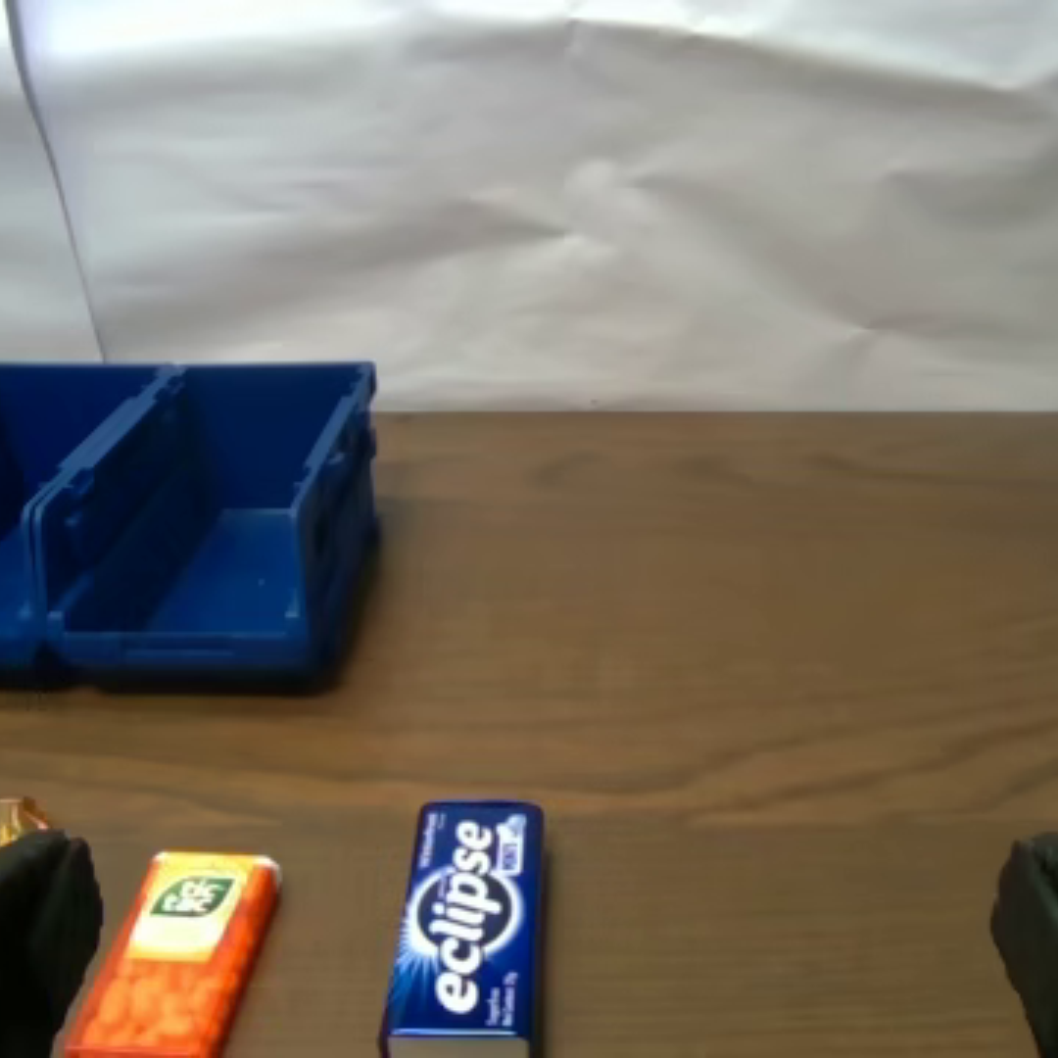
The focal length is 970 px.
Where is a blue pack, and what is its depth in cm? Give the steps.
Pixel: (462, 988)
Opposite edges: (400, 928), (538, 932)
Size in pixels = sqrt((538 - 400)^2 + (932 - 928)^2) = 138 px
Real size: about 3.7 cm
Depth = focal length * real size / size in pixels = 970 * 3.7 / 138 = 26.0 cm
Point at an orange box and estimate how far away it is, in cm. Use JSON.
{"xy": [174, 971], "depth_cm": 25.8}
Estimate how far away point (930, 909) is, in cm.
29.3
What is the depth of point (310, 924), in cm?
28.9
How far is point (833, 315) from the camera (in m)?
0.585
